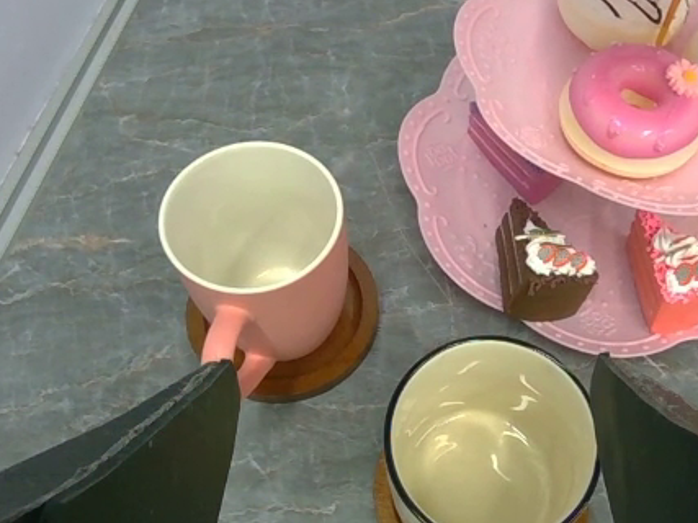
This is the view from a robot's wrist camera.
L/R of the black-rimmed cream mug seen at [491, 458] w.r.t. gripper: right
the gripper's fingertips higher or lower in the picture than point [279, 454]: higher
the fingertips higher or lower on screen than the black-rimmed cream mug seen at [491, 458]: higher
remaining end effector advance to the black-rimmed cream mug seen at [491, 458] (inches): 3.3
